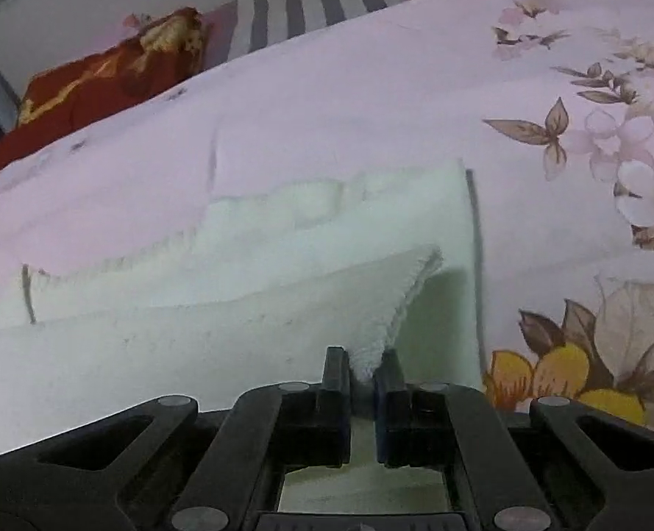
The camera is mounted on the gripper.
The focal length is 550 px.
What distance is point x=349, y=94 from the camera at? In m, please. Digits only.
0.343

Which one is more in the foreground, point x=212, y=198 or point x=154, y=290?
point x=154, y=290

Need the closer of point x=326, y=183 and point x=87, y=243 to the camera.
point x=326, y=183

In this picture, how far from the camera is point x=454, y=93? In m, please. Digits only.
0.312

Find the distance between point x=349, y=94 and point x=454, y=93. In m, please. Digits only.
0.070

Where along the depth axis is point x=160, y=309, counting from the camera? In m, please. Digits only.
0.249

